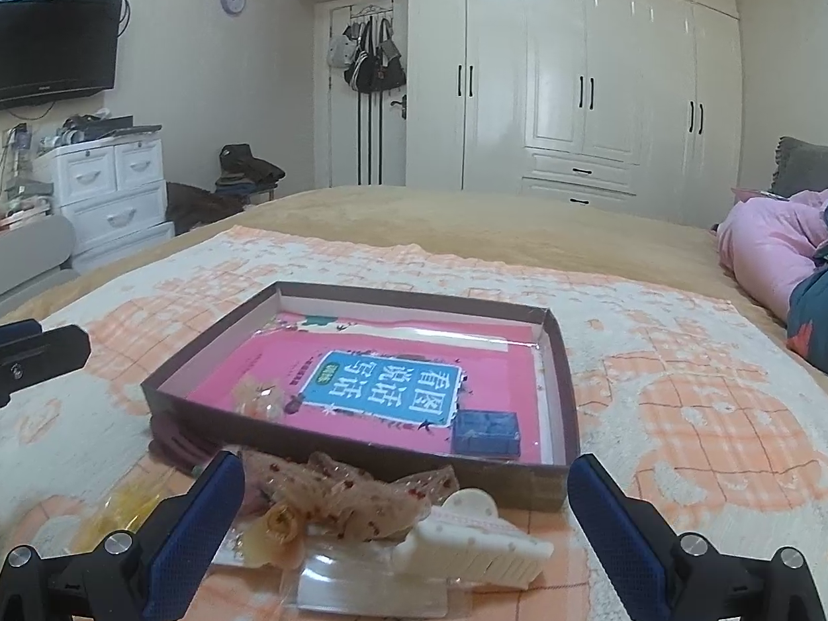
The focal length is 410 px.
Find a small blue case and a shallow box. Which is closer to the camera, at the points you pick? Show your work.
Small blue case: pixel (484, 435), depth: about 24.4 cm
Shallow box: pixel (356, 375), depth: about 33.9 cm
Comparison: 24.4 < 33.9
Answer: small blue case
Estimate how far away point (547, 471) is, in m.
0.202
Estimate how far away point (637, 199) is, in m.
2.228
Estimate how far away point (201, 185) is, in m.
2.071
